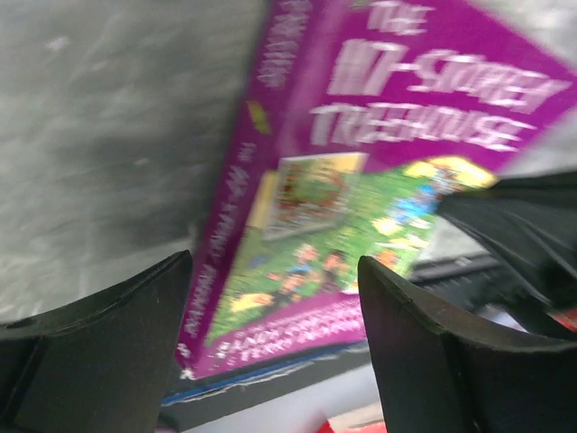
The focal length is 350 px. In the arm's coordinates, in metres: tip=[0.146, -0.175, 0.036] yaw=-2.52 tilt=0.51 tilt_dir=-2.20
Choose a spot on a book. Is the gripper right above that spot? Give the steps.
Book: pixel (381, 107)
Spot straight below the gripper: (269, 254)
Gap right in the image ~ 0.047 m
Gap up in the image ~ 0.057 m
Image right, in the arm's axes = (cos(yaw), sin(yaw)) = (cos(-2.52), sin(-2.52)) = (-0.813, -0.582)
Image up, in the arm's axes = (-sin(yaw), cos(yaw)) = (0.582, -0.813)
Move = gap right * image right + gap up * image up = 0.047 * (-0.813, -0.582) + 0.057 * (0.582, -0.813) = (-0.005, -0.074) m
Target = tip + move = (0.146, -0.175) + (-0.005, -0.074) = (0.141, -0.249) m
Length of the move = sqrt((-0.005)**2 + (-0.074)**2) = 0.074 m
Lined up (within 0.02 m)? 0.074 >= 0.02, so no
